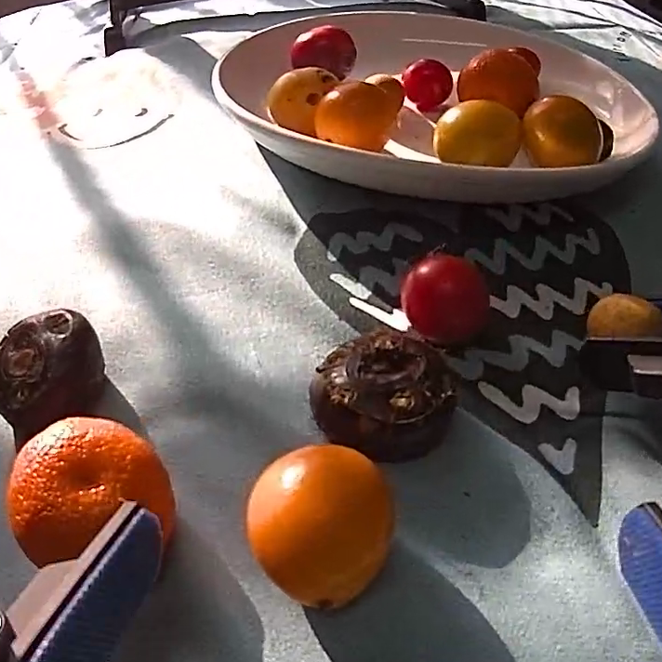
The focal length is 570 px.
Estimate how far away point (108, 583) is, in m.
0.086
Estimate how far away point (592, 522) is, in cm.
15.3
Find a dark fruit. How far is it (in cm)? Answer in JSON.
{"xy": [385, 393], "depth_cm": 15.9}
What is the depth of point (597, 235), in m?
0.250
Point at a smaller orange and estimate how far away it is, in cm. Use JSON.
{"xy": [498, 74], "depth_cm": 27.8}
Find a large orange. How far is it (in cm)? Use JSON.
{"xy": [80, 469], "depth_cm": 11.9}
